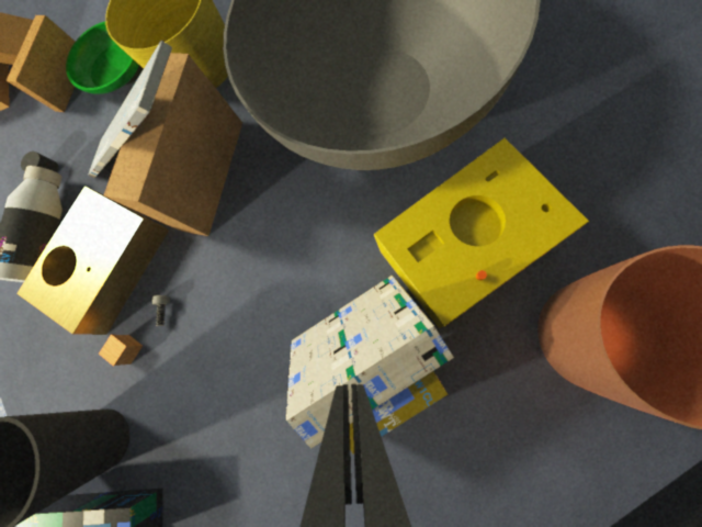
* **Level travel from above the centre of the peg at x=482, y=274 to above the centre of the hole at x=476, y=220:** 4.1 centimetres
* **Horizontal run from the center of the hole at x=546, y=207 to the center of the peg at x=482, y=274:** 6.8 centimetres
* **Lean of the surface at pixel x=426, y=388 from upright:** 90°
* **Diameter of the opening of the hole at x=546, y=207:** 0.7 centimetres
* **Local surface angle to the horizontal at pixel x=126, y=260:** 90°
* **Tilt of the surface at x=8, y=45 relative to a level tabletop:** 41°
